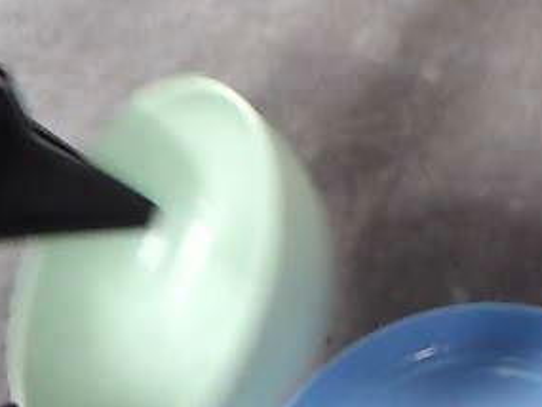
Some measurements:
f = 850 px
**Question:** Of the two, the bowl at x=164, y=295 and the spot at x=297, y=78, which is closest to the camera?
**Answer:** the bowl at x=164, y=295

**Question:** How far is it from the bowl at x=164, y=295 over to the spot at x=537, y=299, in mm?
**Answer:** approx. 163 millimeters

**Question:** how about the spot at x=27, y=352, is it farther than 100 millimeters from the camera
**Answer:** yes

**Question:** Estimate depth: the spot at x=375, y=231. Answer in mm.
**Answer:** approx. 438 millimeters

**Question:** Estimate depth: the spot at x=122, y=360. Answer in mm.
**Answer:** approx. 364 millimeters

**Question:** How far would I have to move to get from the spot at x=174, y=122 to the spot at x=297, y=78 in a straight line, in mm?
**Answer:** approx. 194 millimeters

**Question:** How far off is the spot at x=174, y=122 from whoever took this picture, in mm?
**Answer:** approx. 361 millimeters

**Question:** Has the spot at x=537, y=299 got more than 260 millimeters of space between it and the camera?
**Answer:** yes

